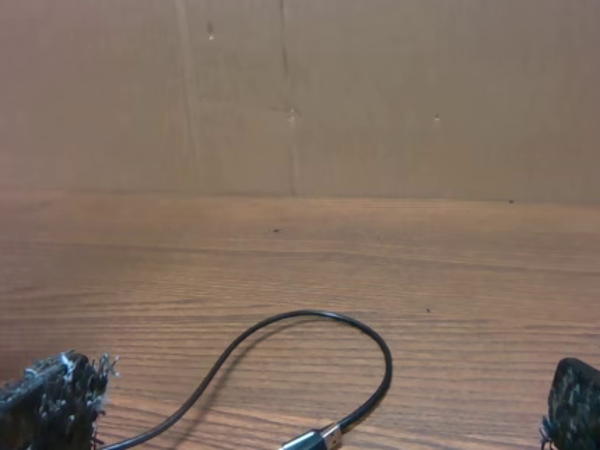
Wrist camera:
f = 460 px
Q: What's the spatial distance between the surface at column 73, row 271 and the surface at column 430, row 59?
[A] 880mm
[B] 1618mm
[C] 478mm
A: C
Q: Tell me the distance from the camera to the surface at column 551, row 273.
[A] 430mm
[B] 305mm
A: A
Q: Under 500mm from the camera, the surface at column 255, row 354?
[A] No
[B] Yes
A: B
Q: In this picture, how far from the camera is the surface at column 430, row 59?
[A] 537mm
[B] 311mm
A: A
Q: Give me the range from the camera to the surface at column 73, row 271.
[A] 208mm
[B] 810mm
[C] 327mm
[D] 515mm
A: D
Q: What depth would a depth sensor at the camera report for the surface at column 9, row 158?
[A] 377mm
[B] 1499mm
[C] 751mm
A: C
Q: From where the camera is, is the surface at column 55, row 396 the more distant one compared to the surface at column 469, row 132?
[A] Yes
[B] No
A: B
